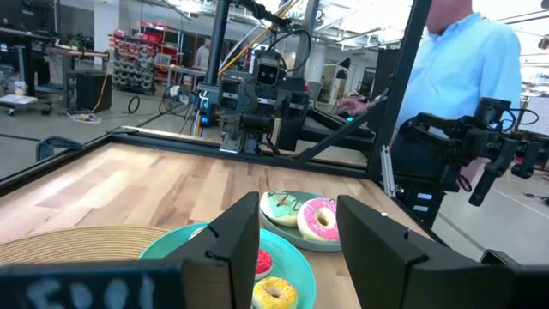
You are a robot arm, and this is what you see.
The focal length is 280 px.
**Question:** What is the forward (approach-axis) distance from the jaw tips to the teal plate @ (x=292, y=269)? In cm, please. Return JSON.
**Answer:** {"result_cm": 15.6}

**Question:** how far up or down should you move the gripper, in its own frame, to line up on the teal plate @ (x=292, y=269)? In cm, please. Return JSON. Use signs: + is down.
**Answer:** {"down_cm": 17.1}

